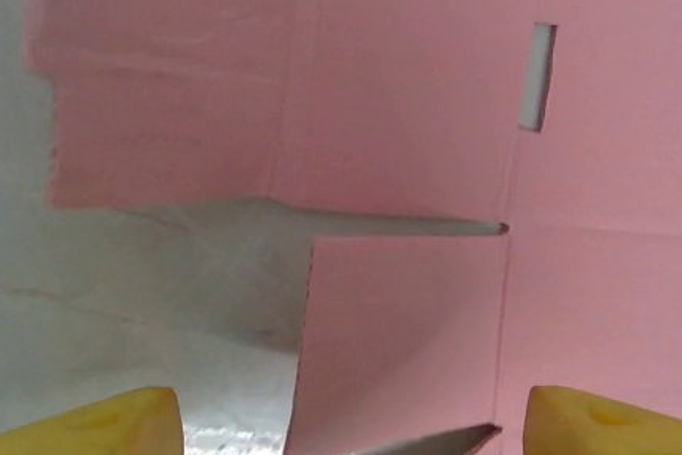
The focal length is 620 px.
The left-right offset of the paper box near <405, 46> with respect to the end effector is 1 centimetre right.
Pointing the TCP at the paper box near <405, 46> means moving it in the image up.
